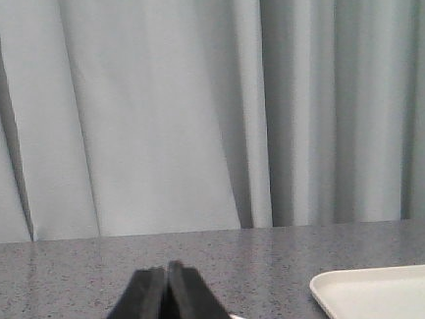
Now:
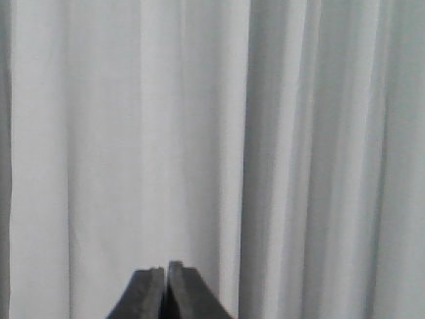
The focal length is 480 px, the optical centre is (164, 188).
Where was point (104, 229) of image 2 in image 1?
[106, 49]
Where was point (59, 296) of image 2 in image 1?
[69, 128]
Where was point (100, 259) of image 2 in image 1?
[108, 85]
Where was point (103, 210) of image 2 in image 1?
[102, 27]
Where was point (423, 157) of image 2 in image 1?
out of view
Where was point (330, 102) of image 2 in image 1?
out of view
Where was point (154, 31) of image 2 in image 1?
out of view
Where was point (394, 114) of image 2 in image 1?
out of view
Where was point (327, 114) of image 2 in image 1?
out of view
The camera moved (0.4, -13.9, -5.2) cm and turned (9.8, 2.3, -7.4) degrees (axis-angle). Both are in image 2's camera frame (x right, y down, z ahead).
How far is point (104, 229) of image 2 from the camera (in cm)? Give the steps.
Match in image 1: (106, 49)
Lens distortion: small
Without the rotation = (106, 49) rotated by (-9.8, -2.3, 7.4) degrees = (101, 127)
Shift in y = 127 - 229 = -102 px
Pixels from centre = 127 - 188 = -61 px
Depth = (focal length × move down - pixels from centre × move ahead) / shift = (480 × (-13.9) - (-61) × (-5.2)) / (-102) = (-6672 - 317.2) / (-102) = -6989.2 / (-102) = 68.5 cm
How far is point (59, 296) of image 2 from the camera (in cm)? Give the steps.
Match in image 1: (69, 128)
Lens distortion: small
Without the rotation = (69, 128) rotated by (-9.8, -2.3, 7.4) degrees = (53, 197)
Shift in y = 197 - 296 = -99 px
Pixels from centre = 197 - 188 = 9 px
Depth = (focal length × move down - pixels from centre × move ahead) / shift = (480 × (-13.9) - 9 × (-5.2)) / (-99) = (-6672 - (-46.8)) / (-99) = -6625.2 / (-99) = 66.9 cm
